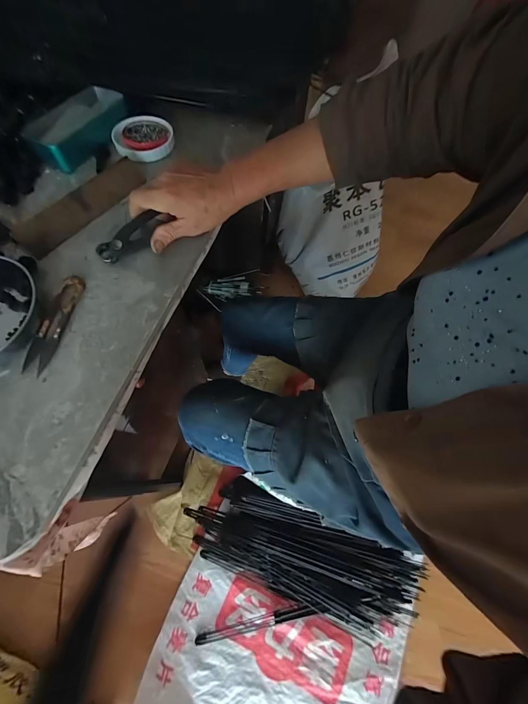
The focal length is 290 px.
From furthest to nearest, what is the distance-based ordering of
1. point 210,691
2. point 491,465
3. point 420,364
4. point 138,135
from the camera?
point 210,691
point 138,135
point 420,364
point 491,465

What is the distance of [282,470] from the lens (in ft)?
1.372

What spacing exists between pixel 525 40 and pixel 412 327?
0.211m

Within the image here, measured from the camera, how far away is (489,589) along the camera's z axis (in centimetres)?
16.4

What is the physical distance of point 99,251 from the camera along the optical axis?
34.8 cm

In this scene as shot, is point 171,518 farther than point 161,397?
No

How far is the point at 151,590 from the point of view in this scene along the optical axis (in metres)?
0.869

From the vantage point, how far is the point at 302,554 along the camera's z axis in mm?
819

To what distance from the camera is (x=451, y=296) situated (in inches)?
9.12

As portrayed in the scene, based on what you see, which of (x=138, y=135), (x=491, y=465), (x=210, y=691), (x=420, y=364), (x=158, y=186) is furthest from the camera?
(x=210, y=691)

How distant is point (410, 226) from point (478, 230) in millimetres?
1528

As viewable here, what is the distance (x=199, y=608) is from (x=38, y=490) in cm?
85.8

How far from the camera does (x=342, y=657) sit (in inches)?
31.80

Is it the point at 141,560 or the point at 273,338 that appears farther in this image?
the point at 141,560

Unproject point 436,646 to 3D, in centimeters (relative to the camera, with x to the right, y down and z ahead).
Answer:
(50.3, 85.9, 83.9)

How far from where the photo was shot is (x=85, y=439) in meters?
0.274

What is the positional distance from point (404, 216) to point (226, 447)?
1.515 m

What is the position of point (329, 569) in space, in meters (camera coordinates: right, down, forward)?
(0.184, 0.608, 0.803)

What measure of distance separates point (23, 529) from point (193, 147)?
55.4 cm

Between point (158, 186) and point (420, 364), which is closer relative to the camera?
point (420, 364)

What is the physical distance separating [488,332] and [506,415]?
60 millimetres

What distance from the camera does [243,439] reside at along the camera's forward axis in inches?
17.98

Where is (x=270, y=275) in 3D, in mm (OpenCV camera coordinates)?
(29, -339, 1275)
